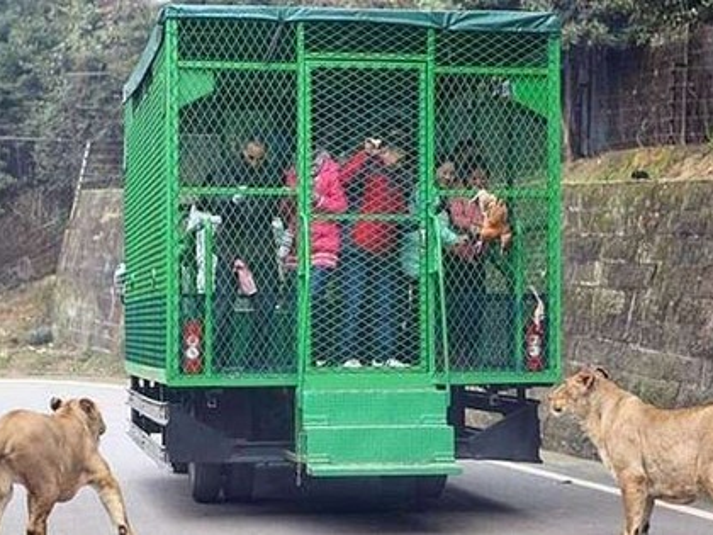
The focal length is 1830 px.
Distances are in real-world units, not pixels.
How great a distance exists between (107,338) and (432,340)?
24304 millimetres

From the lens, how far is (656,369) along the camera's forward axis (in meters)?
15.8

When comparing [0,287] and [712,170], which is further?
[0,287]

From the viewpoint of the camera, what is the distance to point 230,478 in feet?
44.3

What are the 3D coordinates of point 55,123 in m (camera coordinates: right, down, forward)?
(-7.02, -3.36, 42.98)

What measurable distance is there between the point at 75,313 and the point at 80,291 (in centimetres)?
52

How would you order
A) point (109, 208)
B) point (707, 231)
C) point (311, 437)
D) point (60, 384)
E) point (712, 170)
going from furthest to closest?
point (109, 208) > point (60, 384) > point (712, 170) > point (707, 231) > point (311, 437)

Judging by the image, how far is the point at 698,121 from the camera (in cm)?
2160

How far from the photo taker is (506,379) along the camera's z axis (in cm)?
1236

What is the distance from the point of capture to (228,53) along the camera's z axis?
12129 millimetres

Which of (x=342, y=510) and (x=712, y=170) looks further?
(x=712, y=170)

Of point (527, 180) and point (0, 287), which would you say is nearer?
point (527, 180)

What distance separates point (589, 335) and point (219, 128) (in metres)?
6.22

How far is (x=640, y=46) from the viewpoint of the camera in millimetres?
23391

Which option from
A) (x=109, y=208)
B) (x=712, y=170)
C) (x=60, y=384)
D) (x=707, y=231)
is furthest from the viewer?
(x=109, y=208)

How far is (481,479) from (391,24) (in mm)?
4895

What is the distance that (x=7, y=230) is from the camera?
43171mm

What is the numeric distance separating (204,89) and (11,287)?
31.8 metres

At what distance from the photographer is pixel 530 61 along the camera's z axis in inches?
491

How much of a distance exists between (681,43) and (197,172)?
11.4m

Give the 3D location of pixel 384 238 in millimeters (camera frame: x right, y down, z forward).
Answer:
(191, -196, 12477)

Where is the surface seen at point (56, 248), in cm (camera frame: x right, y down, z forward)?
(-706, -44, 4345)

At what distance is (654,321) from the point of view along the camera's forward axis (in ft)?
52.3
